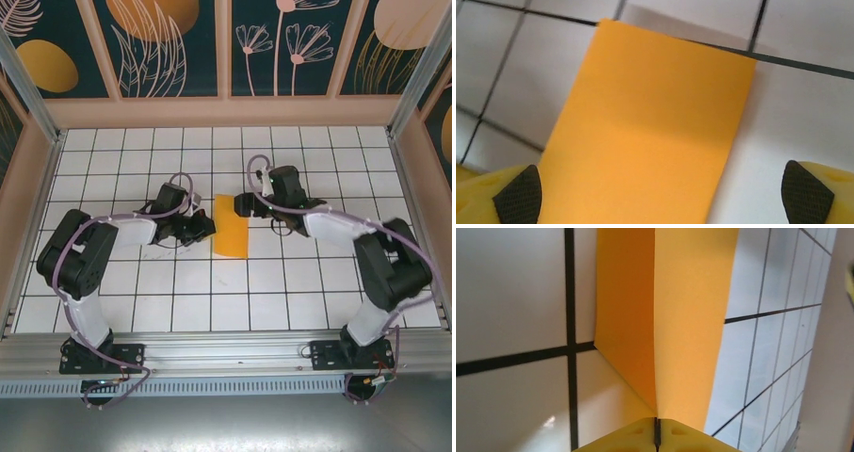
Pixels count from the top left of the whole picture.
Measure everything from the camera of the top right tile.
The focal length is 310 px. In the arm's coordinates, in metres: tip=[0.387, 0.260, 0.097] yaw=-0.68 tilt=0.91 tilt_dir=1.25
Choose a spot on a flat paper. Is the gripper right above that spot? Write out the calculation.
Flat paper: pixel (655, 134)
Going straight down, the gripper lands at: (727, 181)
Gap right in the picture ≈ -0.036 m
Gap up in the picture ≈ 0.026 m
Picture right, in the arm's axes = (cos(yaw), sin(yaw)) = (cos(-0.68), sin(-0.68)) = (0.778, -0.629)
Picture up, in the arm's axes = (-sin(yaw), cos(yaw)) = (0.629, 0.778)
Move = gap right * picture right + gap up * picture up = -0.036 * (0.778, -0.629) + 0.026 * (0.629, 0.778) = (-0.012, 0.043) m
Goal = tip + move = (0.387, 0.260) + (-0.012, 0.043) = (0.375, 0.303) m
Length of the move = sqrt((-0.012)^2 + 0.043^2) = 0.045 m
Lined up (within 0.02 m)? 0.045 >= 0.02, so no
